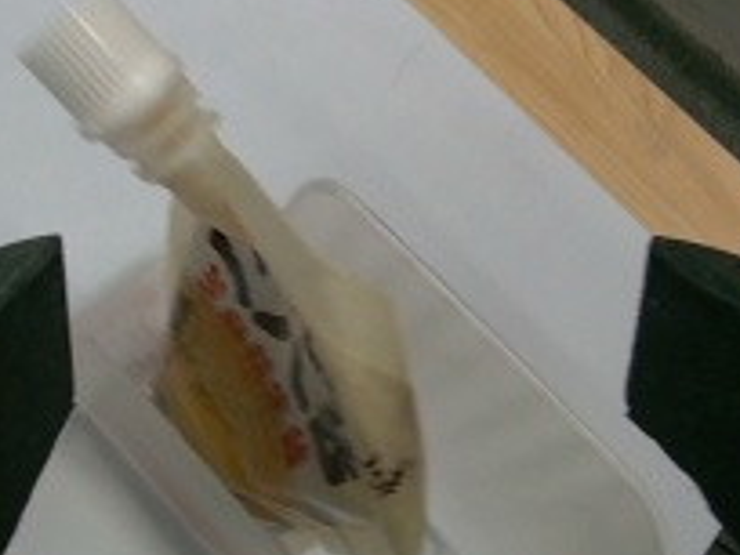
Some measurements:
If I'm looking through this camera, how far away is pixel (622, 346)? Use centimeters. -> 31.0 centimeters
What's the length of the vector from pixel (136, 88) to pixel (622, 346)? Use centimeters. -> 24.4 centimeters
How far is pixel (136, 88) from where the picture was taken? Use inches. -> 4.3 inches
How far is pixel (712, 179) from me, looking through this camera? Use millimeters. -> 382 millimeters
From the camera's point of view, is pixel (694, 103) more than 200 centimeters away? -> no
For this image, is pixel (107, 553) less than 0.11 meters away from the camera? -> no
